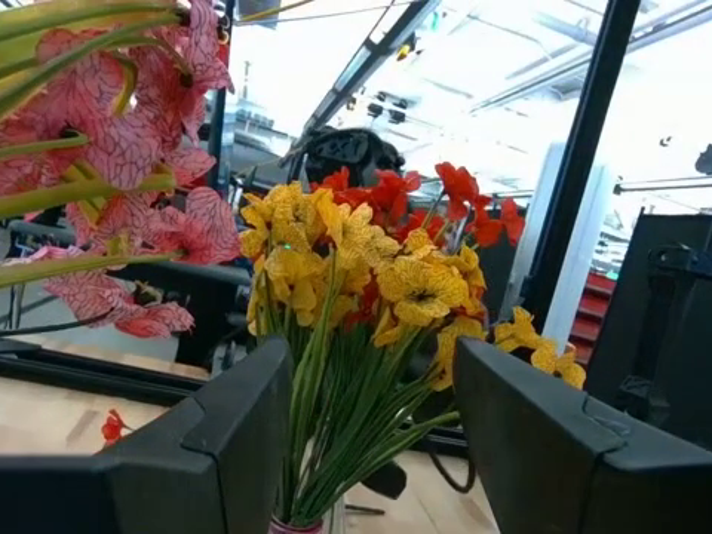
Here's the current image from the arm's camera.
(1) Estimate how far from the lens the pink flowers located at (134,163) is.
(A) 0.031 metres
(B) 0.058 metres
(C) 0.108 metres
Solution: C
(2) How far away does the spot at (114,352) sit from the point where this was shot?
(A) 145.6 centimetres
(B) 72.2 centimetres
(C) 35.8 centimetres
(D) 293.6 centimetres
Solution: B
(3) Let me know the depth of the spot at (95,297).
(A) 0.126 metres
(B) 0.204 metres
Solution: A
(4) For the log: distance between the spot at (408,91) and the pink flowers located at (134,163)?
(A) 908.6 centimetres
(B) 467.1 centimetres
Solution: B
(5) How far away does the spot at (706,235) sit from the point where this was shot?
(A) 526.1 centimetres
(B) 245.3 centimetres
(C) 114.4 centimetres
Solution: B
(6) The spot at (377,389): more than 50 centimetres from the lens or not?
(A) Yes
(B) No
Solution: B
